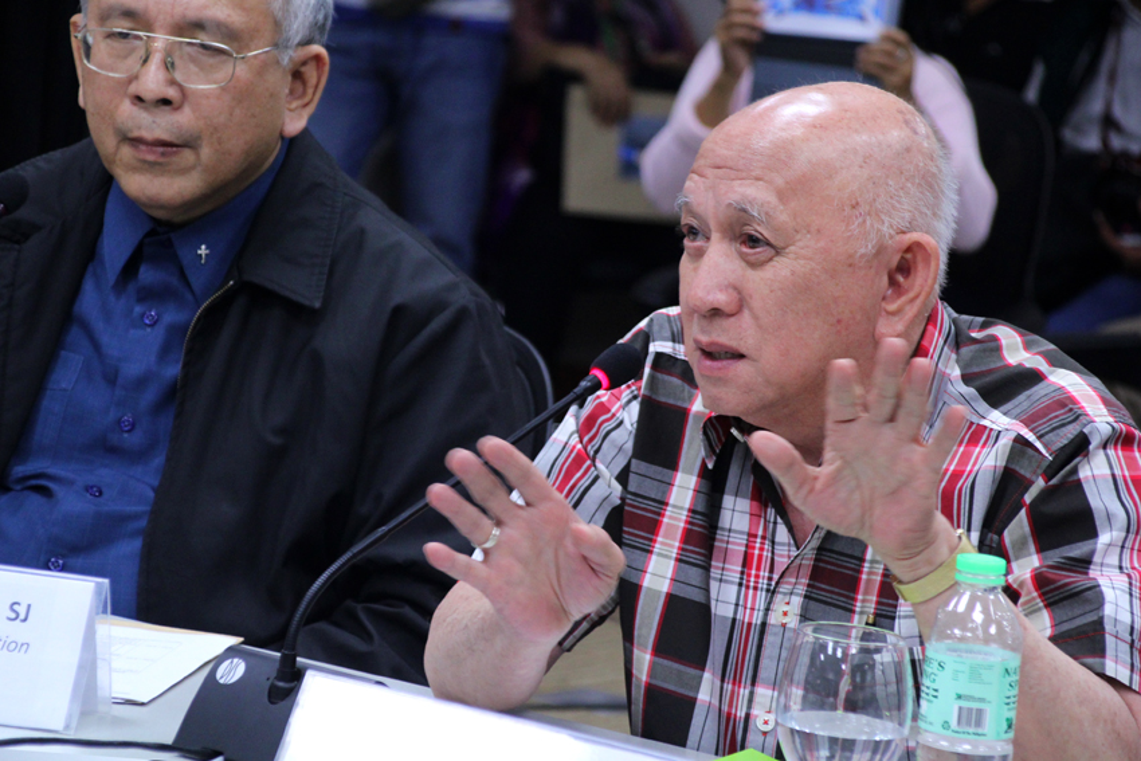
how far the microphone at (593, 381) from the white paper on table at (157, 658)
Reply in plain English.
That's roughly 0.33 m.
